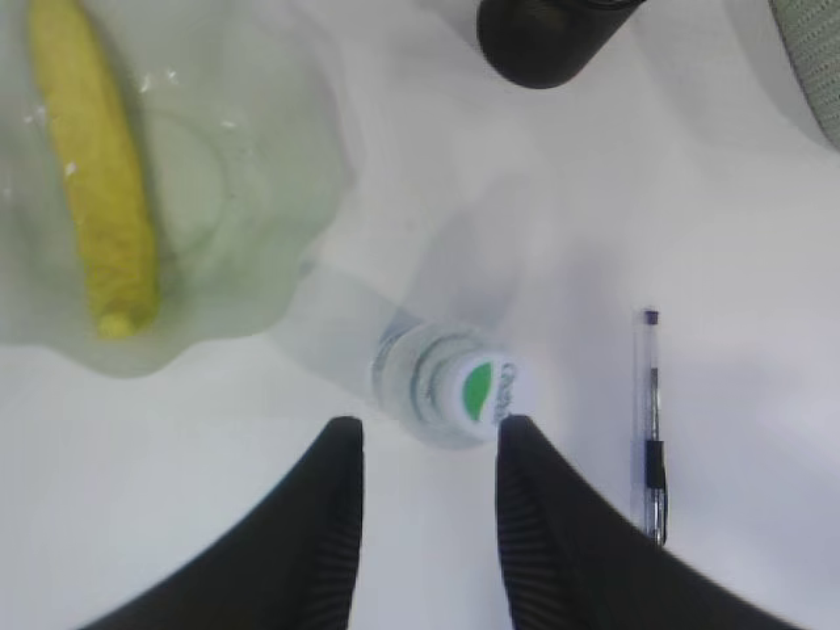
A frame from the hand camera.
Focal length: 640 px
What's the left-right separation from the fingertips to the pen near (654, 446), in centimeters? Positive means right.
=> 14.2
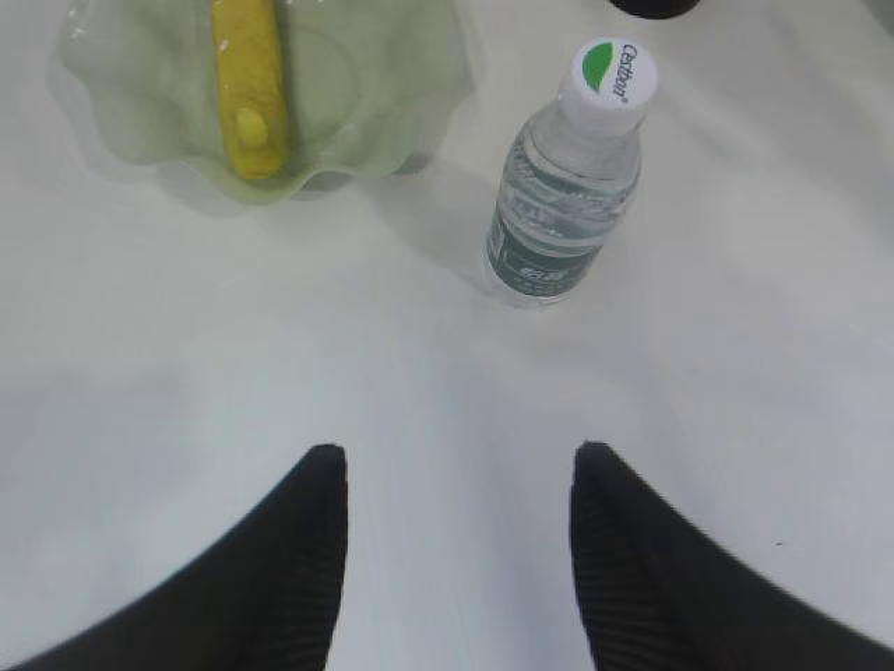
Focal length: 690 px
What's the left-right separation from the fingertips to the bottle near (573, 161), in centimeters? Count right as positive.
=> 4.5
